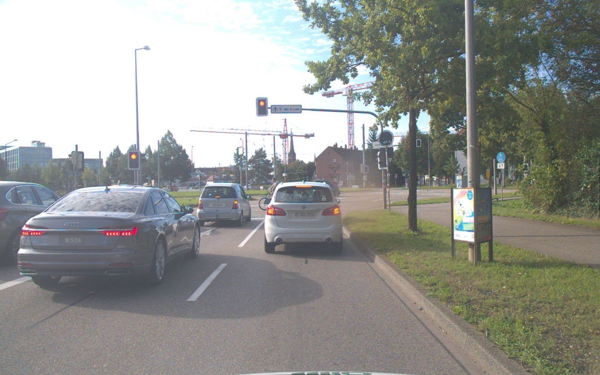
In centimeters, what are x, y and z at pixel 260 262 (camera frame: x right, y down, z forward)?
(-88, 147, 1004)

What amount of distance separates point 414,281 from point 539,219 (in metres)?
10.3

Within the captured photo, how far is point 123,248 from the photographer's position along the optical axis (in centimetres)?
677

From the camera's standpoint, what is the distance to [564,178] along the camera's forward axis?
15397mm

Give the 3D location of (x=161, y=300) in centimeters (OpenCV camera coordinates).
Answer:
(-191, 147, 671)

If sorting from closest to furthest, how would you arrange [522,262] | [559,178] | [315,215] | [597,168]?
[522,262], [315,215], [597,168], [559,178]

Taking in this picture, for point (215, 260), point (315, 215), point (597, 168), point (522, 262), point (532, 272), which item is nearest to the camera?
point (532, 272)

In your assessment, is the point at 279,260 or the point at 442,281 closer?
the point at 442,281

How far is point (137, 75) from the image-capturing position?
104 feet

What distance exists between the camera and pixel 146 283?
7.46 m

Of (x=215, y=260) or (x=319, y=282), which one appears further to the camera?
(x=215, y=260)

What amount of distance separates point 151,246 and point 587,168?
40.4 ft

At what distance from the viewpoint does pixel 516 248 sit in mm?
10056

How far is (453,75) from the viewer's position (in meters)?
11.9

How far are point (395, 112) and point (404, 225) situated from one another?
3.41m

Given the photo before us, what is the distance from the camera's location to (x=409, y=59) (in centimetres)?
963

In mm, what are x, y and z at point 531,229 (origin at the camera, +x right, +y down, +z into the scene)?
(5932, 1129, 13243)

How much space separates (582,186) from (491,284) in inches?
373

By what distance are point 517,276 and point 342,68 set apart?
29.3ft

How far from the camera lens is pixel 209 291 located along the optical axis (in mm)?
7338

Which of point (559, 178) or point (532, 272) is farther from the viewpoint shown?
point (559, 178)

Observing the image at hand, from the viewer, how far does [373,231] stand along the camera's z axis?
14.1 m

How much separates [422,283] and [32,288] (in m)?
5.26
